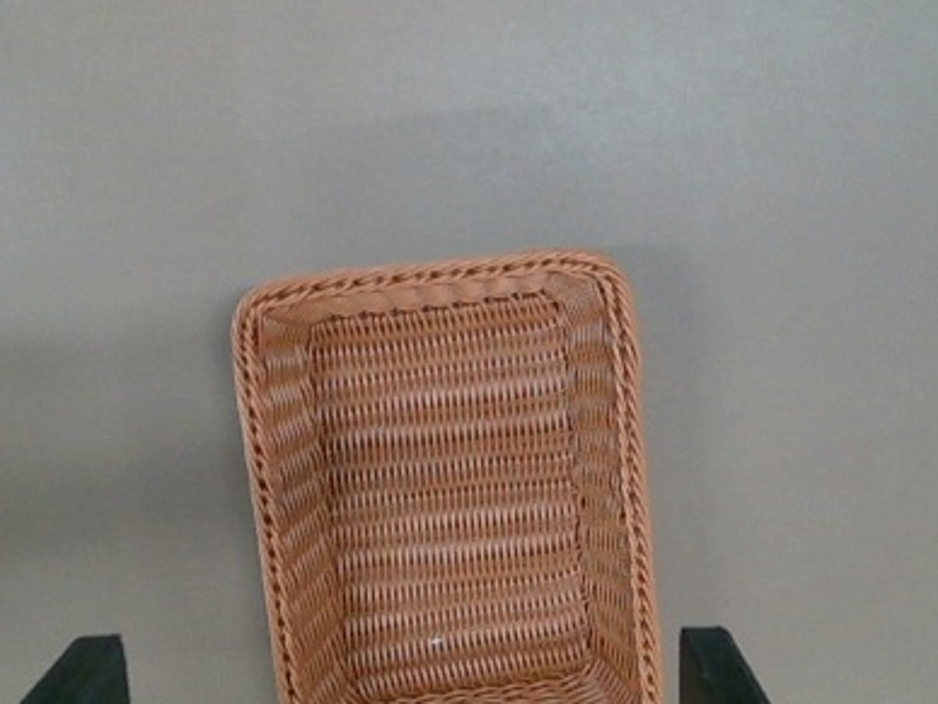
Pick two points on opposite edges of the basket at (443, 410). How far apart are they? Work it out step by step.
Real size ≈ 24.4 cm
Opposite edges: (259, 542), (646, 504)
Size in the image = sqrt((646 - 259)^2 + (542 - 504)^2) = 389 px
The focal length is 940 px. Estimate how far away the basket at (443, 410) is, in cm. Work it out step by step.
Depth = focal length * real size / size in the image = 940 * 24.4 / 389 = 59.0 cm
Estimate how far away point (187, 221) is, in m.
0.613
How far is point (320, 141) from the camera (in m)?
0.607
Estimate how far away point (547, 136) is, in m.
0.606
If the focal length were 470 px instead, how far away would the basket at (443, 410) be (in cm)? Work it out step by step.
Depth = focal length * real size / size in the image = 470 * 24.4 / 389 = 29.5 cm
